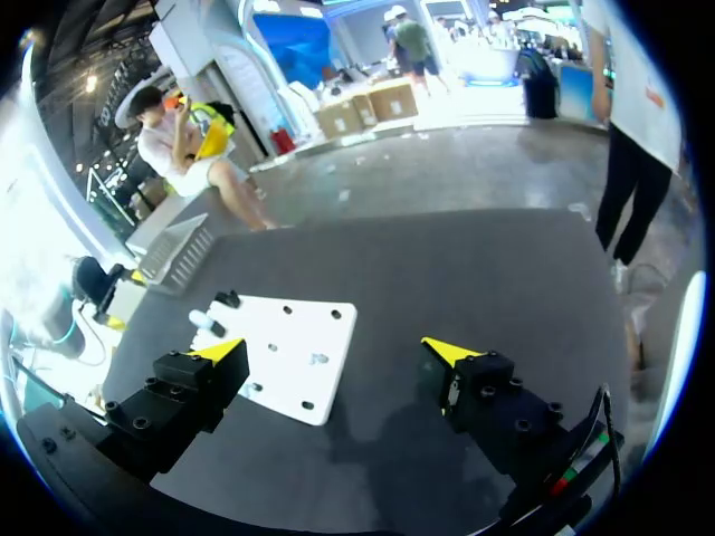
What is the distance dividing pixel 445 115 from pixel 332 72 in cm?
208.7

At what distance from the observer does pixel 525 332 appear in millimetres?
190

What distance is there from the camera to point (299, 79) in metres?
2.809

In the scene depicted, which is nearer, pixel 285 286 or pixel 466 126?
pixel 285 286

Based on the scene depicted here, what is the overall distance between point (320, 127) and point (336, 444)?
131.90 inches

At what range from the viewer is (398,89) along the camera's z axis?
2.235m

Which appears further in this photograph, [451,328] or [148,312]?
[148,312]

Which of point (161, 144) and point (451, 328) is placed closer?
point (451, 328)

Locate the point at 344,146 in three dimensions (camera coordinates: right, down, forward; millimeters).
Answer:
(14, -1414, 2710)

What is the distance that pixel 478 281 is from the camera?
0.836ft

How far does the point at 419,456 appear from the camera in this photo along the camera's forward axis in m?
0.159

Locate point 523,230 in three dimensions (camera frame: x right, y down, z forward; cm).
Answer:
(25.6, -4.3, 26.4)

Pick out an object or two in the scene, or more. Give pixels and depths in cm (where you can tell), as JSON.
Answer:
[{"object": "board", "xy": [296, 347], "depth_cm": 28.8}, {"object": "box", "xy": [173, 249]}]

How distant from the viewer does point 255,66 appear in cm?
222.9

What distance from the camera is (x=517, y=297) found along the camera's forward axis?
0.218 m

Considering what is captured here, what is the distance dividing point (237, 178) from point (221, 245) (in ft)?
2.377

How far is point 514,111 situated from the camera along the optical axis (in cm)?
173.2

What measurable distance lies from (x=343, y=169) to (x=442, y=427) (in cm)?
235.8
